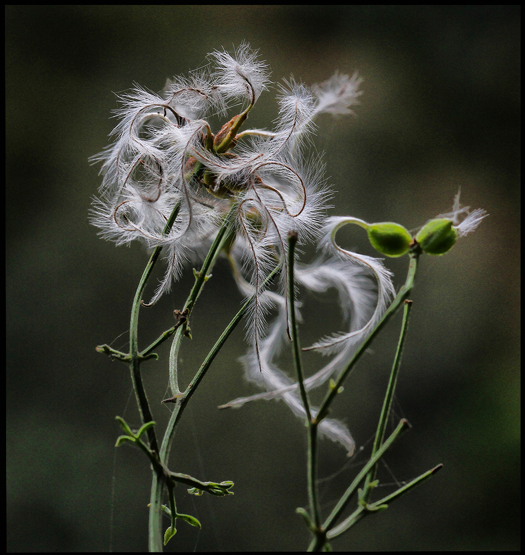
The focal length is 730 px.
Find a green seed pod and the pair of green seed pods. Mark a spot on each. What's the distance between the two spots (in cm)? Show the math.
Green seed pod: pixel (389, 238), depth ≈ 11.3 cm
Pair of green seed pods: pixel (404, 241), depth ≈ 11.2 cm
Gap in the image plane ≈ 0.2 cm
Depth gap = 11.3 - 11.2 = 0.1 cm
Distance = √(gap in the image plane² + depth gap²) = √(0.2² + 0.1²) = 0.2 cm
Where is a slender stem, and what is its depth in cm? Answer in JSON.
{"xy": [301, 383], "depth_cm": 10.0}
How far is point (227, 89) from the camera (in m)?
0.13
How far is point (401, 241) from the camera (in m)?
0.11
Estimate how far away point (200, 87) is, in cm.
13.3
